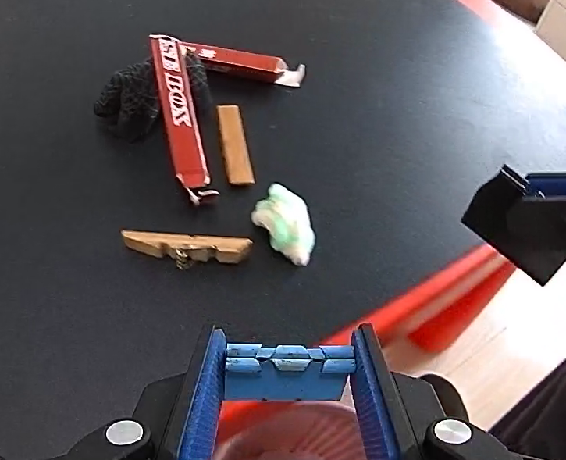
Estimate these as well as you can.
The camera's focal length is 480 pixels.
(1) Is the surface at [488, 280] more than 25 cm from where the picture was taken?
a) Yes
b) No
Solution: a
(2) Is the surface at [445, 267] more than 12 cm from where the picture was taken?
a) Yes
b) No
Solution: a
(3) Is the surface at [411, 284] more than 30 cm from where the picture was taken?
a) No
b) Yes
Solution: a
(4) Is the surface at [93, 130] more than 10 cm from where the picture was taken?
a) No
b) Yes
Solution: b
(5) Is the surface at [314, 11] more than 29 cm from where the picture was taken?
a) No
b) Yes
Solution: b
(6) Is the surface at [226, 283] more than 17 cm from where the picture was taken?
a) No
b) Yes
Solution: b
